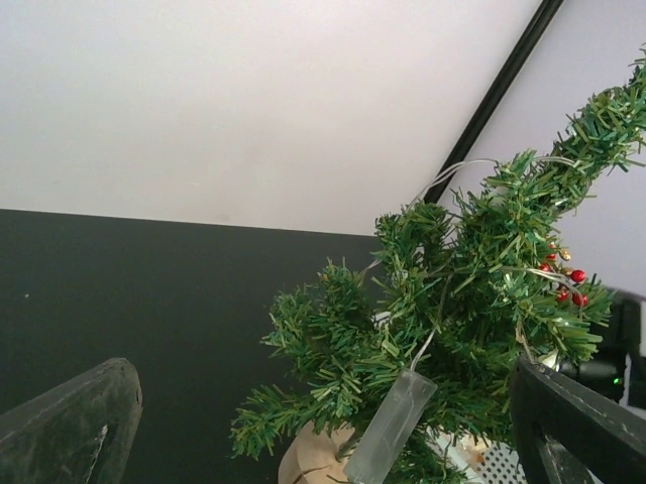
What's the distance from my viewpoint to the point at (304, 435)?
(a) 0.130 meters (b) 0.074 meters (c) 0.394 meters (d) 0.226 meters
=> c
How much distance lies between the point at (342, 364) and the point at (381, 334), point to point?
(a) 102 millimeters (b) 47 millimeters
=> b
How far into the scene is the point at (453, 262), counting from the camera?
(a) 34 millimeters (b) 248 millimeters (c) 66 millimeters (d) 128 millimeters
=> b
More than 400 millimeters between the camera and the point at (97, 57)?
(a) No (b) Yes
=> b
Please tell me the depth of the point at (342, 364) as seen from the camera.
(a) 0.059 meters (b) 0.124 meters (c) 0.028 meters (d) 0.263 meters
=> d
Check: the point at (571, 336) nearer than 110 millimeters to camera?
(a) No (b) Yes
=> a
